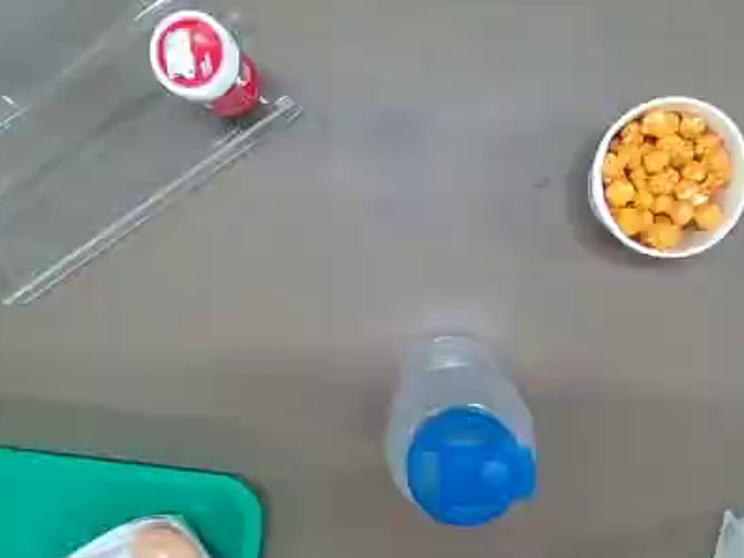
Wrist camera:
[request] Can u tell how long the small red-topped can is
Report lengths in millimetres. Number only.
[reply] 81
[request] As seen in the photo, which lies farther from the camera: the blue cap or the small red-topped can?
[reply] small red-topped can
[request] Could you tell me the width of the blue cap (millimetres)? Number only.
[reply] 62
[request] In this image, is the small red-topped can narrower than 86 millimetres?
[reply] yes
